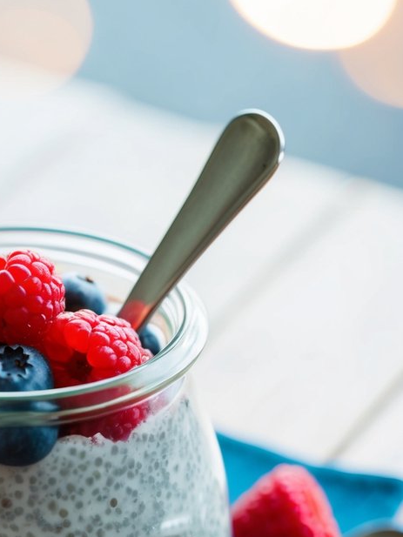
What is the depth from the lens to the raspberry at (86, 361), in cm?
45.9
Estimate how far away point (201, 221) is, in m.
0.47
